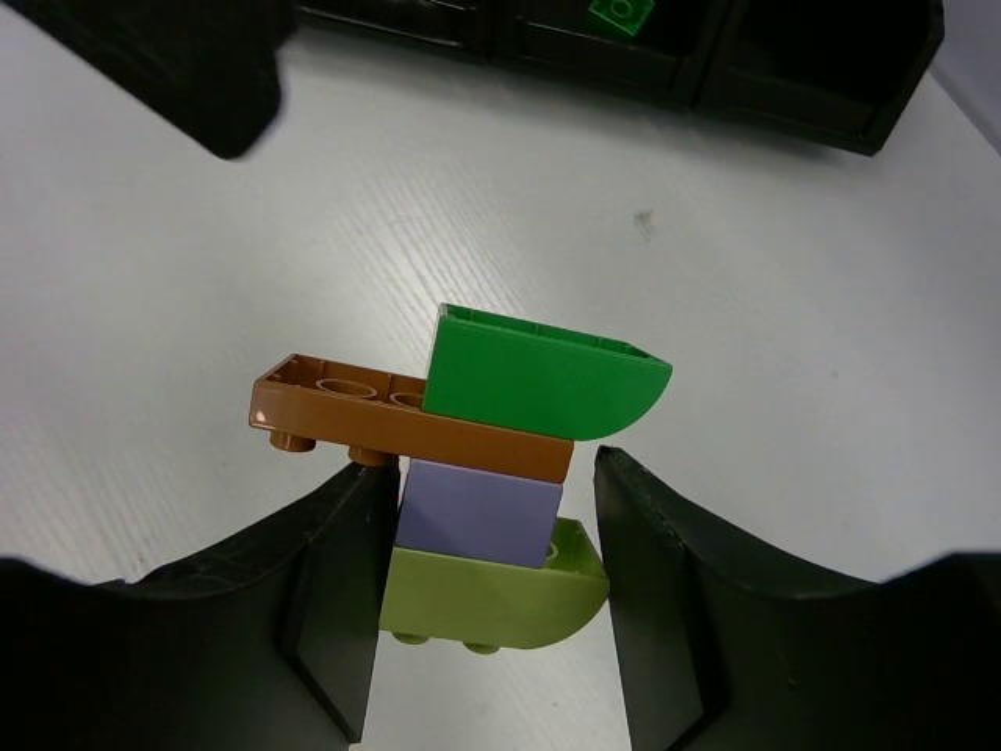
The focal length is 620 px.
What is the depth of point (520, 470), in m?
0.124
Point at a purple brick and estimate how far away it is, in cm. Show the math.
Position in the image: (463, 512)
Edges: (404, 502), (553, 528)
Apparent size = √((553 − 404)² + (528 − 502)²) = 151 px
Physical size ≈ 3.1 cm
Depth = focal length × physical size ÷ apparent size = 620 × 3.1 ÷ 151 = 12.7 cm
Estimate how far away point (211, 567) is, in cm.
7.7
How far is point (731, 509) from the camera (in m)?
0.324
